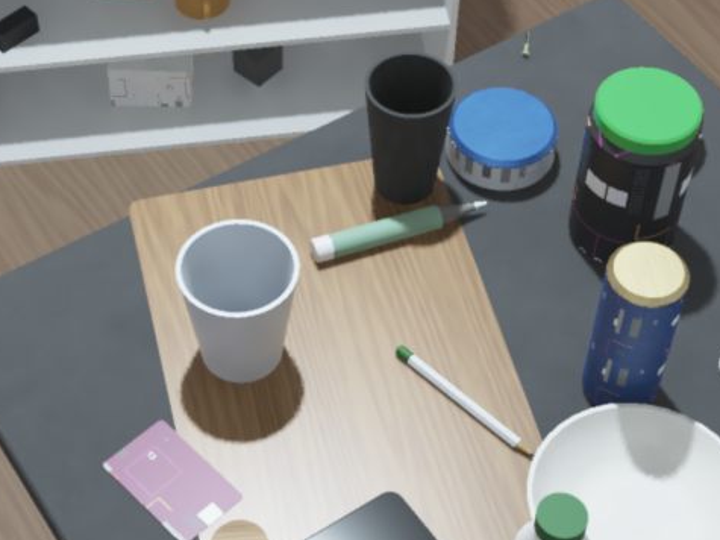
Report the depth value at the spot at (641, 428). 114 cm
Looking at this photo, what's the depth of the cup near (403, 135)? 121 cm
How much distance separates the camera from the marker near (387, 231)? 125 cm
